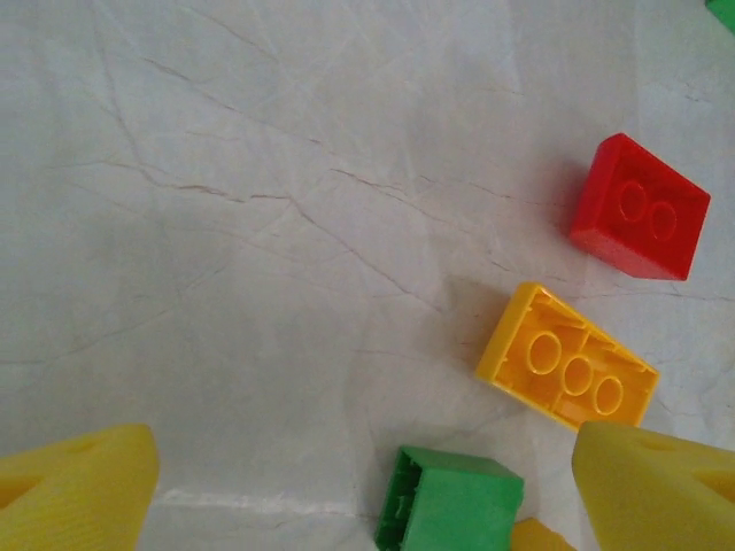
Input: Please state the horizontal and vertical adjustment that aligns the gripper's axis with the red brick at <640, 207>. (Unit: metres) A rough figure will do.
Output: 0.09 to the right, then 0.03 up
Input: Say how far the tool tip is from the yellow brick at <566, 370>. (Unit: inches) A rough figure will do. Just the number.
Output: 3
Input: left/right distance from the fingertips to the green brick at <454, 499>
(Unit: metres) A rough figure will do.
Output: 0.03 to the right
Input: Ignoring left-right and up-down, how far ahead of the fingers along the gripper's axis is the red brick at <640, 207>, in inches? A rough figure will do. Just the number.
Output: 3
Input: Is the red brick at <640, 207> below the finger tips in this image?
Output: no
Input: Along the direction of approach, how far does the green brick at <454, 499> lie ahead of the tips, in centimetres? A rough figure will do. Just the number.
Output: 2
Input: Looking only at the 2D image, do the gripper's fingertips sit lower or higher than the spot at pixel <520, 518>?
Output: higher
